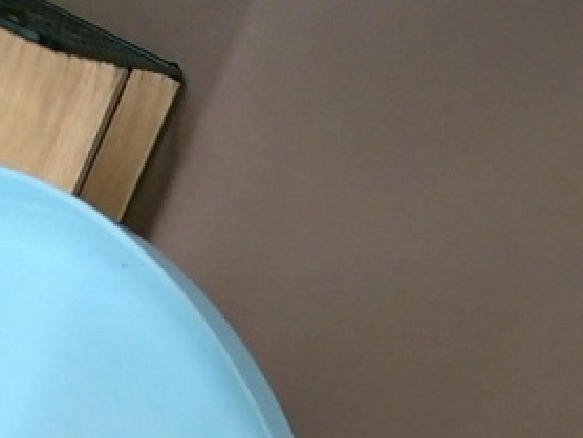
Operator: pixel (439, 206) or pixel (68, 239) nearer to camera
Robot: pixel (68, 239)
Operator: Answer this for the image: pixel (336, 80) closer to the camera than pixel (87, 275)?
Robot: No
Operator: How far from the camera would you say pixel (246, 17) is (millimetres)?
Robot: 518
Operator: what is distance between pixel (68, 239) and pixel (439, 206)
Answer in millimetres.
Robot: 382
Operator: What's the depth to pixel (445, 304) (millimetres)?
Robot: 541
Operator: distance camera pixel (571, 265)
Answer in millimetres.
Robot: 534
